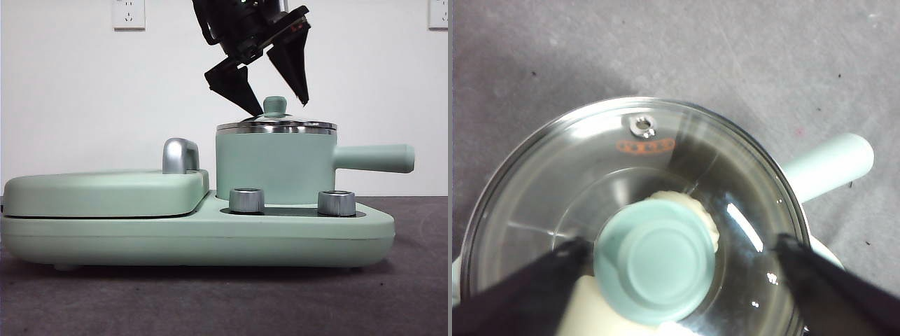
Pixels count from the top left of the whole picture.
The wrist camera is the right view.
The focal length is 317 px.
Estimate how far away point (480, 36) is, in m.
0.296
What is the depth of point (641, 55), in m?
0.323
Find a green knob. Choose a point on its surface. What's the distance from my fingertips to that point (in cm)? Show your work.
Where the fingertips would meet: at (683, 244), depth: about 12.3 cm
Green knob: at (658, 260), depth: about 10.5 cm
Ahead = object depth - fingertip depth = 10.5 - 12.3 = -1.8 cm
Right of the fingertips: about -0.8 cm
Down from the fingertips: about 0.1 cm
Total distance = sqrt(ahead^2 + right^2 + down^2) = sqrt((-1.8)^2 + (-0.8)^2 + 0.1^2) = 2.0 cm
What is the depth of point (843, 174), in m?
0.201
